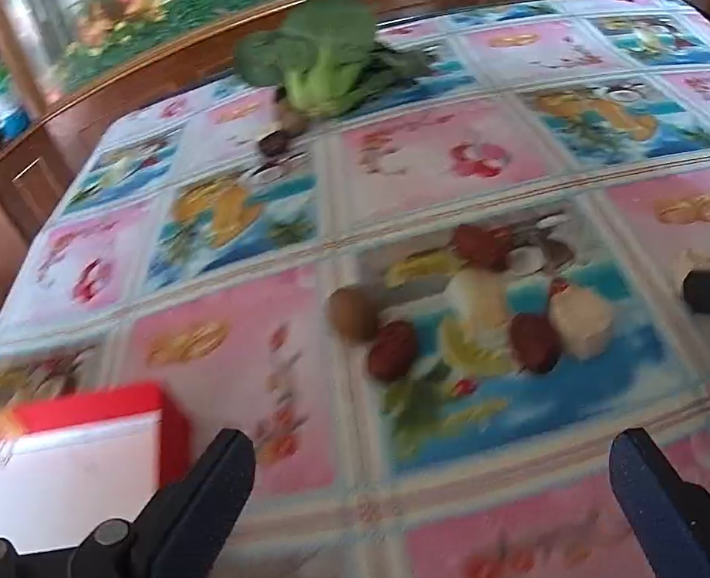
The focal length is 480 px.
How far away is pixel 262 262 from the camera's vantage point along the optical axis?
0.264m

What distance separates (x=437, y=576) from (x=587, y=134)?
27.2 cm

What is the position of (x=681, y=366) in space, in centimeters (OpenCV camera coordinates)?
(12.7, 3.0, 15.3)

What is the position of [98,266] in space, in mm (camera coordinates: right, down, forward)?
(-194, -18, 319)

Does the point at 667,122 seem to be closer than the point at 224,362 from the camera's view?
No

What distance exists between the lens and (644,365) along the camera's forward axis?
0.522 ft

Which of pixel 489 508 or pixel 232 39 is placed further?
pixel 232 39

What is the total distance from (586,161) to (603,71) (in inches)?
6.15

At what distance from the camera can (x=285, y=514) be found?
0.162 metres

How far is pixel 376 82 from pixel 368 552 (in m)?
0.338

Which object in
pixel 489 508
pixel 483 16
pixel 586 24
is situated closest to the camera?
pixel 489 508

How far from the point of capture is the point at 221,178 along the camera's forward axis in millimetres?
352

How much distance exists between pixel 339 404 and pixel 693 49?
48.0 cm

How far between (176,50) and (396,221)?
1.061 m

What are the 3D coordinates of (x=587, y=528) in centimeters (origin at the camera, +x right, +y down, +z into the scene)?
(7.3, 7.8, 12.6)

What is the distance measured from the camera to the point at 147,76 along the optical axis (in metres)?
1.056

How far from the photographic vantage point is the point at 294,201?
0.985ft

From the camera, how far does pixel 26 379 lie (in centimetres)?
25.5

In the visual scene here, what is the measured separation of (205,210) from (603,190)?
26.0cm

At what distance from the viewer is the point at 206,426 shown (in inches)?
7.83

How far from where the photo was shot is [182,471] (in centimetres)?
17.7

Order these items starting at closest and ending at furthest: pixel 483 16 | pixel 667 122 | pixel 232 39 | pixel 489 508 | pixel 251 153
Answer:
pixel 489 508 < pixel 667 122 < pixel 251 153 < pixel 483 16 < pixel 232 39

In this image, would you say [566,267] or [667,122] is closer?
[566,267]
